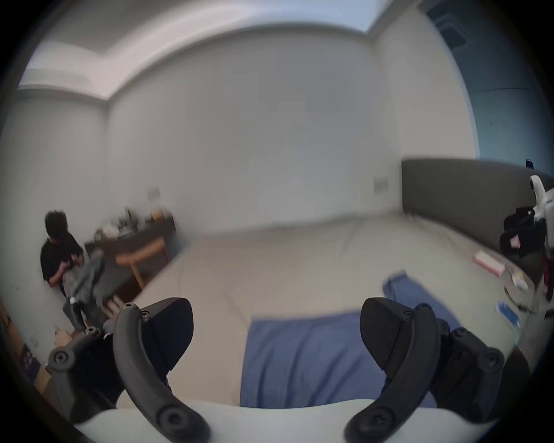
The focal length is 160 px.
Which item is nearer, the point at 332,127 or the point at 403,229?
the point at 403,229

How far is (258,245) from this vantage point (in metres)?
1.123

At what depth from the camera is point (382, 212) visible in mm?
1381

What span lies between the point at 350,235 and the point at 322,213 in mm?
391

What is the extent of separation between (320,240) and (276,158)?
732mm

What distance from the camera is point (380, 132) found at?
1.173m

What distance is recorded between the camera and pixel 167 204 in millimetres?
1366

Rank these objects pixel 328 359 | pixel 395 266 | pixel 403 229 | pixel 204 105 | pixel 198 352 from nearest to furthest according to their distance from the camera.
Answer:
pixel 328 359 < pixel 198 352 < pixel 395 266 < pixel 403 229 < pixel 204 105

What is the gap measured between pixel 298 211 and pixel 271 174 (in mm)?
381

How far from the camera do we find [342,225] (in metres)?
1.264

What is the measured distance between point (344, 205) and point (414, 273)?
0.910 metres

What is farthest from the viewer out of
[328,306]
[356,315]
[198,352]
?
[328,306]

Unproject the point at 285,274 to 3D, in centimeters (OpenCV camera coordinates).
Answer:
(3.8, 24.8, 74.8)

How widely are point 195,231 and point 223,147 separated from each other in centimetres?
81.4

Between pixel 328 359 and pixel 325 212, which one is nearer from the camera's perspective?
pixel 328 359

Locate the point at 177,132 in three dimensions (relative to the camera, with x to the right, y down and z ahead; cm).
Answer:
(-90.9, -82.4, 117.5)

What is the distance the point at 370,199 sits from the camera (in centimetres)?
135.0

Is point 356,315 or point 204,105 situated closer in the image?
point 356,315

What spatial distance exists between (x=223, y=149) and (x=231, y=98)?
47.4 centimetres

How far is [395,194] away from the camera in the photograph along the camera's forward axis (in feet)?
4.357

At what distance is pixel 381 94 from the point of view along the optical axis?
3.445 feet

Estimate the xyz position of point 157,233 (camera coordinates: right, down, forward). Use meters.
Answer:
(-1.020, 0.098, 1.159)

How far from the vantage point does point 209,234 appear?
144.8 cm
